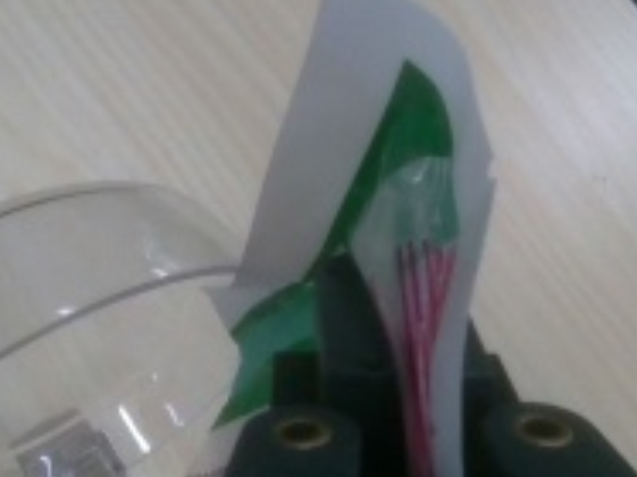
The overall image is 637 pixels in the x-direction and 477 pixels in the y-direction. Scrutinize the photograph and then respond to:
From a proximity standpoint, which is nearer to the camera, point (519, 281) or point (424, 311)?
point (424, 311)

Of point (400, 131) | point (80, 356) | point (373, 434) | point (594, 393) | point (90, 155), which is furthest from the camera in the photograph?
point (594, 393)

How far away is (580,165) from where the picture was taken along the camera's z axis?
0.365 metres

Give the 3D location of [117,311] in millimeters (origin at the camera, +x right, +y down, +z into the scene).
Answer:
(-72, 27, 264)

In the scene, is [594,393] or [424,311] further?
[594,393]

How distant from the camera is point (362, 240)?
0.105m

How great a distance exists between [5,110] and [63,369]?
0.332 feet

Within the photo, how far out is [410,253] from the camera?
0.297ft

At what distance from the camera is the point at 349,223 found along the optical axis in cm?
11.4

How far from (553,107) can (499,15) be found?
5.5 cm

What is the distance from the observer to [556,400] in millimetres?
312

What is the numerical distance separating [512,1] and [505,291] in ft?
0.530

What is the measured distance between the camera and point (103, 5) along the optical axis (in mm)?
308

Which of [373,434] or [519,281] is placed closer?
[373,434]

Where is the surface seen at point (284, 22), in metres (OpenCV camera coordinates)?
(-0.015, -0.097, 0.335)

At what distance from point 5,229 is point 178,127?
0.699 ft

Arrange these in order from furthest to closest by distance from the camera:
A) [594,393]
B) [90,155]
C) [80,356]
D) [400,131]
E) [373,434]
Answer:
[594,393], [90,155], [80,356], [400,131], [373,434]

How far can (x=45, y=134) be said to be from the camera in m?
0.278

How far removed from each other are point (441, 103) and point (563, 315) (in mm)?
255

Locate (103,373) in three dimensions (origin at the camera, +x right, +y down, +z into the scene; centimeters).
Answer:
(-7.5, 4.7, 25.5)

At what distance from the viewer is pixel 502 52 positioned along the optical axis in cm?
37.4

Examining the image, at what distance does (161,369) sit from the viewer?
261mm

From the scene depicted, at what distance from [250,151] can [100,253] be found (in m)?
0.217
